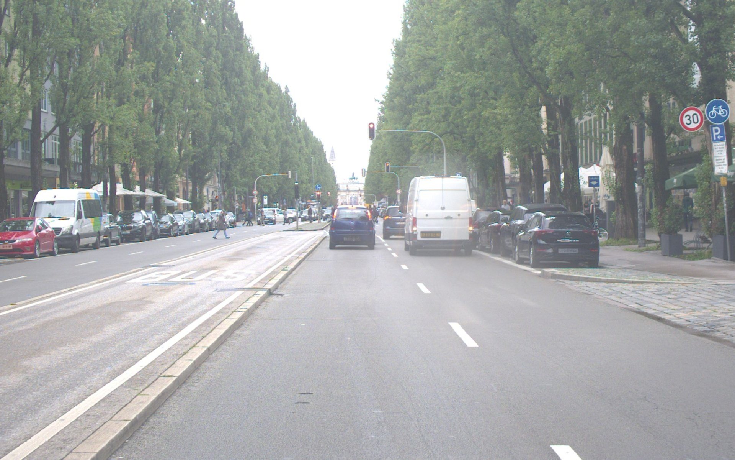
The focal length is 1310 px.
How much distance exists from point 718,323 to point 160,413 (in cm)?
938

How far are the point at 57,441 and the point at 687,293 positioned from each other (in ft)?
51.5

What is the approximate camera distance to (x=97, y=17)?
225ft

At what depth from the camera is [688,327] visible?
16823mm

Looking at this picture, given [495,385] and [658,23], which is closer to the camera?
[495,385]

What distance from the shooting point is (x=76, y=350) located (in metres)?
13.0

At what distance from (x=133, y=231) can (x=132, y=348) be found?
2159 inches

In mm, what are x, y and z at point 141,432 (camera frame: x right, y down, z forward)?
(-1462, 1347, 8579)

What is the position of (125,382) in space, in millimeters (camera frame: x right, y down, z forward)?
(-1940, 1263, 10621)

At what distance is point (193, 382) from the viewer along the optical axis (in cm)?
1117

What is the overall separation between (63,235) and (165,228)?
23151 millimetres

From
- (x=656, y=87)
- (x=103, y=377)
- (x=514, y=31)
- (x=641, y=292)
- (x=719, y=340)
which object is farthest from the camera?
(x=514, y=31)

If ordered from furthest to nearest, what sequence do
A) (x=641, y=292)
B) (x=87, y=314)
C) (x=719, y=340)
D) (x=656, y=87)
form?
(x=656, y=87) > (x=641, y=292) > (x=87, y=314) > (x=719, y=340)

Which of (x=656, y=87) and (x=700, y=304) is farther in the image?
(x=656, y=87)

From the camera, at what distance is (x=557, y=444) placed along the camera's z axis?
28.0 ft

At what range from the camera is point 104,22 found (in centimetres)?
6881

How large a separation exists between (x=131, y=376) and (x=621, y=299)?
12.1m

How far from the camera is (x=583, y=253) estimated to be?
32.7m

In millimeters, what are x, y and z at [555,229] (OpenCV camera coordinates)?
(4787, 95, 32975)

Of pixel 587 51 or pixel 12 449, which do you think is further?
pixel 587 51

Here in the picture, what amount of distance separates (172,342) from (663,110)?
1183 inches

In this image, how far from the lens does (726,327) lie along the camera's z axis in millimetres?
16290

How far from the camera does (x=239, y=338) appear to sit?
593 inches
